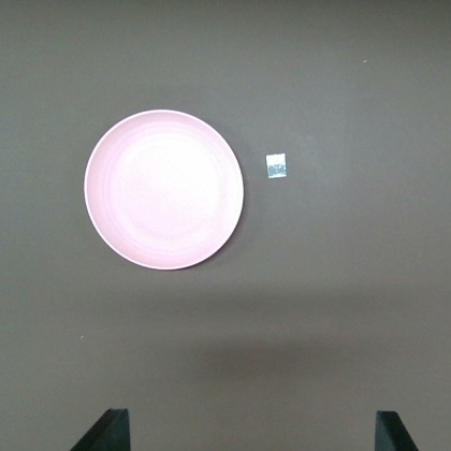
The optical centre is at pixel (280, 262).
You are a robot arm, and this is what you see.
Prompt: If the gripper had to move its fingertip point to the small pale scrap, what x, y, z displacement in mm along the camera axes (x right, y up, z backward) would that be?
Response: (4, 194, -379)

